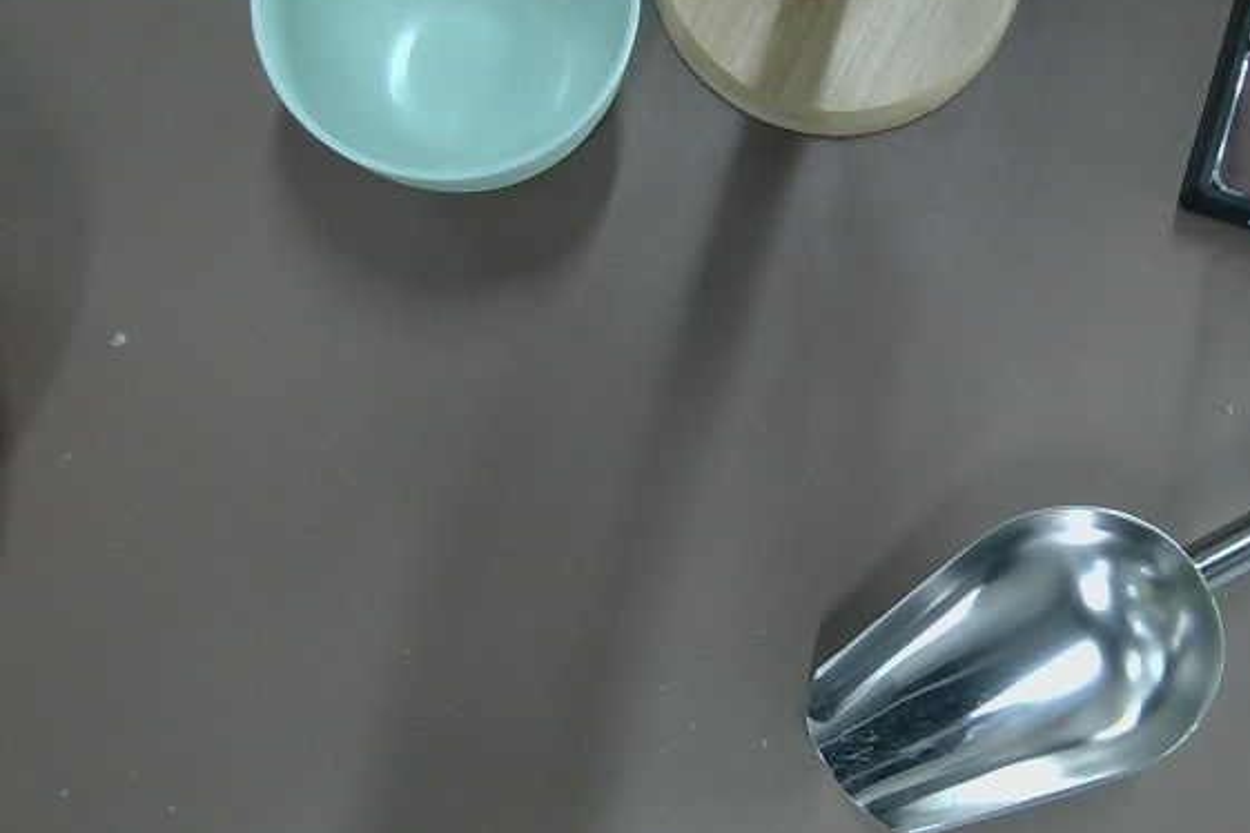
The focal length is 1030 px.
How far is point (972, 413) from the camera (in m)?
0.404
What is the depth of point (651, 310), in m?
0.406
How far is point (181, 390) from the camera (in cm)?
40.0
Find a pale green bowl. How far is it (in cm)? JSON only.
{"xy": [448, 79], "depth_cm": 40.2}
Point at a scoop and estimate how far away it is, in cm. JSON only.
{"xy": [1052, 660], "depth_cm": 37.3}
